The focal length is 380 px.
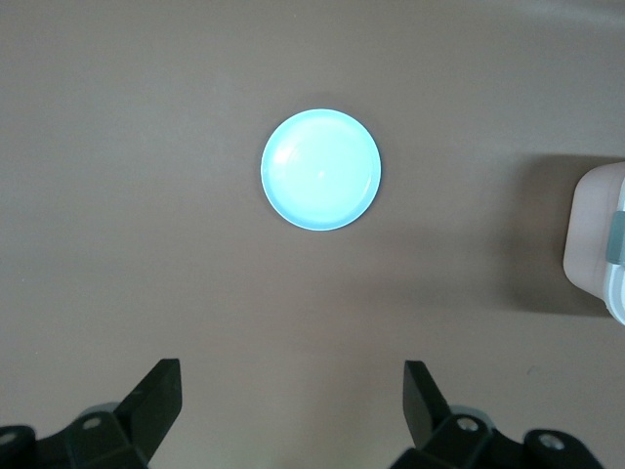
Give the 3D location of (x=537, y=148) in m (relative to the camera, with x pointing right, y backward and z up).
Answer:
(0.351, -0.594, 0.143)

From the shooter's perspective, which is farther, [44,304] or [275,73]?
[44,304]

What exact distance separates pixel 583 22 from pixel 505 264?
38.1 centimetres

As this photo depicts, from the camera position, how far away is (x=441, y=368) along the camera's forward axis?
25.67 inches

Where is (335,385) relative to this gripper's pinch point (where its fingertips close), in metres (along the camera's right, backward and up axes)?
(0.045, -0.498, -0.195)

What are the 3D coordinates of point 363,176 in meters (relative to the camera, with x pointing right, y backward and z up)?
(0.077, -0.602, 0.099)

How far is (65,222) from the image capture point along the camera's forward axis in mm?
634

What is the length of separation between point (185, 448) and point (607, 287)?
722mm

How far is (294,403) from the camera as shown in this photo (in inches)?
26.35

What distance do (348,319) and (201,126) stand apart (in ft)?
1.308

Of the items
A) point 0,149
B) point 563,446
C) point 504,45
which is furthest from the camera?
point 0,149

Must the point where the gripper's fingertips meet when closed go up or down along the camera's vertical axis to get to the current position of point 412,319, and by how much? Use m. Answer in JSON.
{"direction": "down", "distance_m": 0.074}

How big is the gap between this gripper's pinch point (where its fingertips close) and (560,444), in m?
0.101

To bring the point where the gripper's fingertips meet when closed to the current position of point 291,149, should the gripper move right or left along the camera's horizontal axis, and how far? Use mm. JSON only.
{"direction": "left", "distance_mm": 28}

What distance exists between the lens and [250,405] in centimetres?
67.2

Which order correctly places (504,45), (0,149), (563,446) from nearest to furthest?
(563,446)
(504,45)
(0,149)

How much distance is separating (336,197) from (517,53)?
1.159ft

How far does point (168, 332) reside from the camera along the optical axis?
2.156ft

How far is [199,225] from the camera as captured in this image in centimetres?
62.8

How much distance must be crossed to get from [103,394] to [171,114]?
0.509 m

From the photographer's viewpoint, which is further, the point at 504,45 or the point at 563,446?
the point at 504,45

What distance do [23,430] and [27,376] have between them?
752mm

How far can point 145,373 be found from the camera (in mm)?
670

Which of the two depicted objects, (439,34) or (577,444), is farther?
(439,34)

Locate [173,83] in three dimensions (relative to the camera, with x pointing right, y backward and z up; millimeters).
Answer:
(-225, -596, 246)

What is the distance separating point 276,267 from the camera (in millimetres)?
634

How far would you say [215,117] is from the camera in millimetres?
602
